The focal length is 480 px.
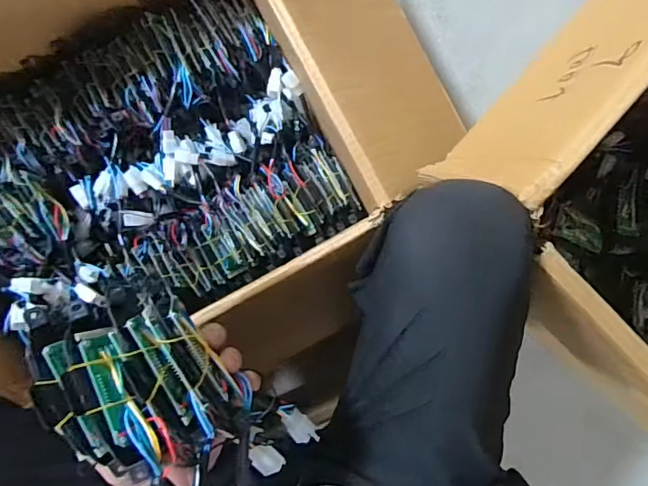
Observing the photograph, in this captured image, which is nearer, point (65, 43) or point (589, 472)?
point (65, 43)

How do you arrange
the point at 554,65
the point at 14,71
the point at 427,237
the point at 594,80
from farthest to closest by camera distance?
1. the point at 14,71
2. the point at 554,65
3. the point at 594,80
4. the point at 427,237

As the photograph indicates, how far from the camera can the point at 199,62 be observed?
2.315 feet

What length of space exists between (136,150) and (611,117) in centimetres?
63.2

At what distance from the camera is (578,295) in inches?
13.58

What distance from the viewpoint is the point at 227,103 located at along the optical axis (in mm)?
732

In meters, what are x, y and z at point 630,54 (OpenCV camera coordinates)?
(0.243, -0.149, 0.368)

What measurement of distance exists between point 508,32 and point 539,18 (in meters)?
0.057

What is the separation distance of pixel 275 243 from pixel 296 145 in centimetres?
14.1

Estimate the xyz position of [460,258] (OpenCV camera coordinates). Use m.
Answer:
(0.089, 0.010, 0.307)

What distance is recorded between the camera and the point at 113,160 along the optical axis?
0.738 m

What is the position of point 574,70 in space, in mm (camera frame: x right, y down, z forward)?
(229, -157, 428)

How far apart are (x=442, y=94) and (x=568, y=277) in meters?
0.357

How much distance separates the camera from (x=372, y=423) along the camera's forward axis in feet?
1.432

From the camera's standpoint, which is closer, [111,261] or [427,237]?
[427,237]

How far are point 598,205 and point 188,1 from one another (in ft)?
2.147

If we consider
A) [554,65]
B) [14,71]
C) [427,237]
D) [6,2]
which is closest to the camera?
[427,237]

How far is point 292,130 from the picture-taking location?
72.6 centimetres

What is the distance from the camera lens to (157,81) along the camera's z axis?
2.328 ft

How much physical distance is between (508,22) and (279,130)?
1.477ft

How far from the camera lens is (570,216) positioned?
2.283ft

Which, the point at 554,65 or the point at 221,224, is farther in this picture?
the point at 221,224

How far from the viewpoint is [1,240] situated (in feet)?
2.246
